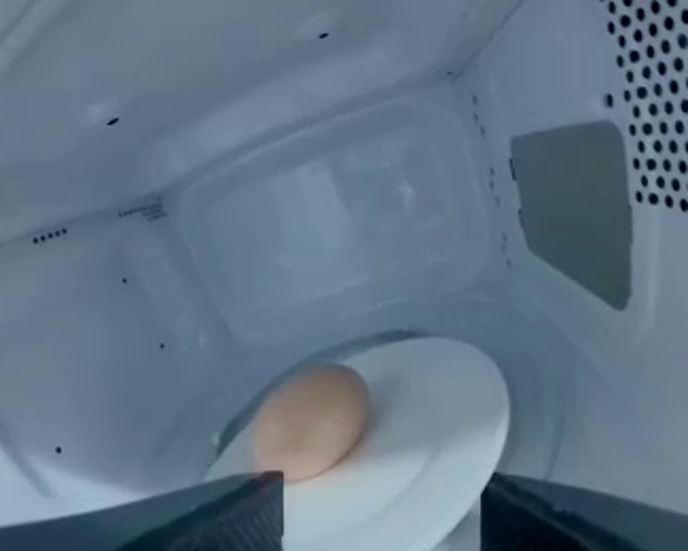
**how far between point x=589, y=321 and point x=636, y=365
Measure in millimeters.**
38 mm

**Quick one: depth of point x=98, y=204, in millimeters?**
229 mm

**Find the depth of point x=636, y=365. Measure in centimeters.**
9.5 cm

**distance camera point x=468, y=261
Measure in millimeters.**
291 mm

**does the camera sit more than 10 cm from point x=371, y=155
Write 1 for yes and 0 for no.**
1

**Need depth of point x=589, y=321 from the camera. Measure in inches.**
5.1 in

